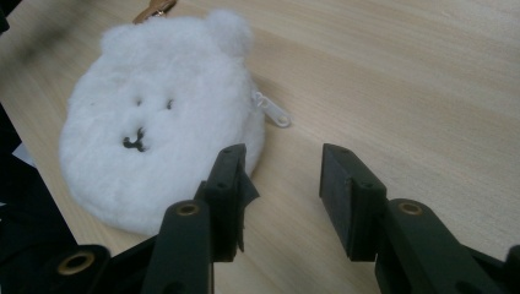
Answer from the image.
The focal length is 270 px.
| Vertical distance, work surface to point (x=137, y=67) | 3.0cm |
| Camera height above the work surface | 13.1cm |
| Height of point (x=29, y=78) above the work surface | 0.0cm |
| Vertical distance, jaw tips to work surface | 2.9cm |
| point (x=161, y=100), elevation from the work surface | 2.4cm |
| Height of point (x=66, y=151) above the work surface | 2.9cm |
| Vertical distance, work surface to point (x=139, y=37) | 3.8cm |
